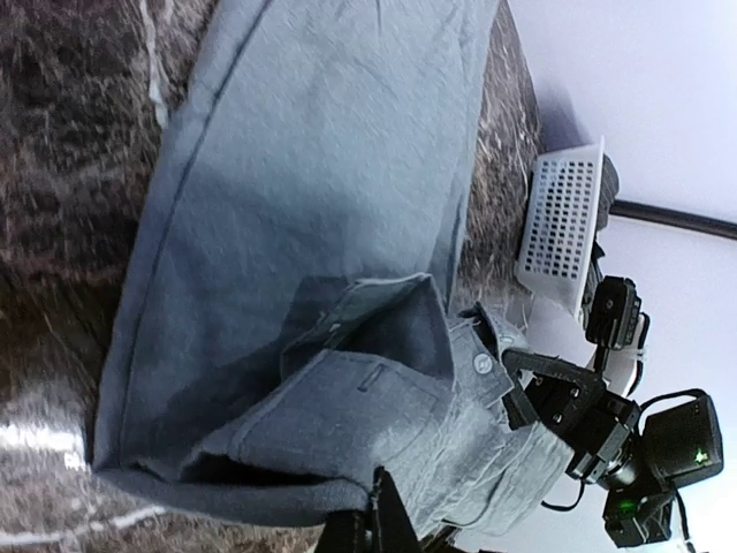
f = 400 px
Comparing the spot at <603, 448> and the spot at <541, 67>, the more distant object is the spot at <541, 67>.
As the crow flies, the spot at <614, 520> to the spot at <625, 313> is 19.4 cm.
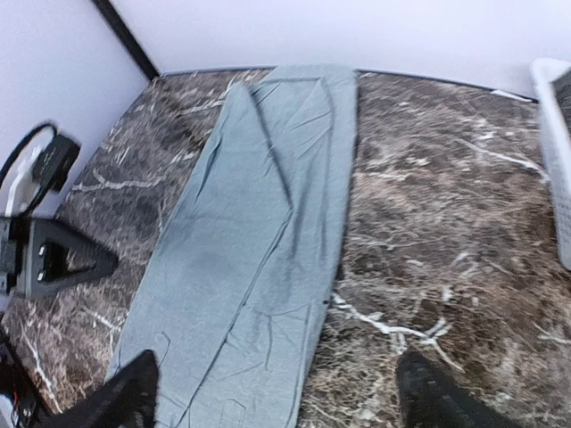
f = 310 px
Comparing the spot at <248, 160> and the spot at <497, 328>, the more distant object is the spot at <248, 160>.
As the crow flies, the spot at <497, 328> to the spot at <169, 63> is 82.3 cm.
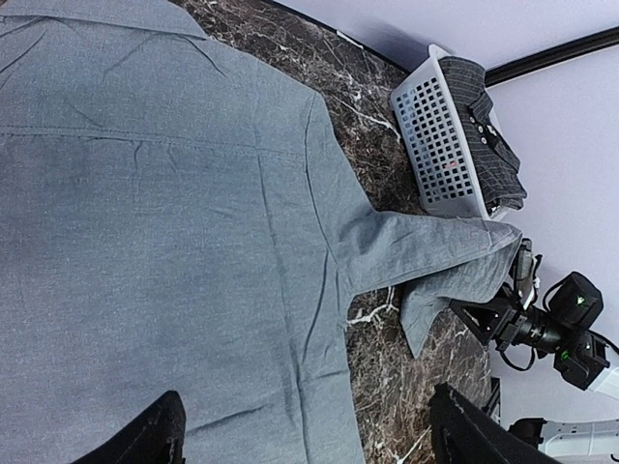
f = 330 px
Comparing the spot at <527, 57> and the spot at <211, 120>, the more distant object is the spot at <527, 57>.
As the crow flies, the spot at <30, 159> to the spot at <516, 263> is 46.3 cm.
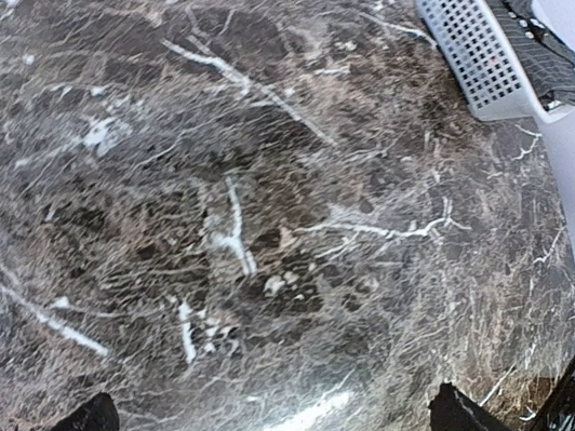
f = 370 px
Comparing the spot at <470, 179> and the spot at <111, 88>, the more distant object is the spot at <470, 179>.
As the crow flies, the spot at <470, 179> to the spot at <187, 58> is 33.9 cm.
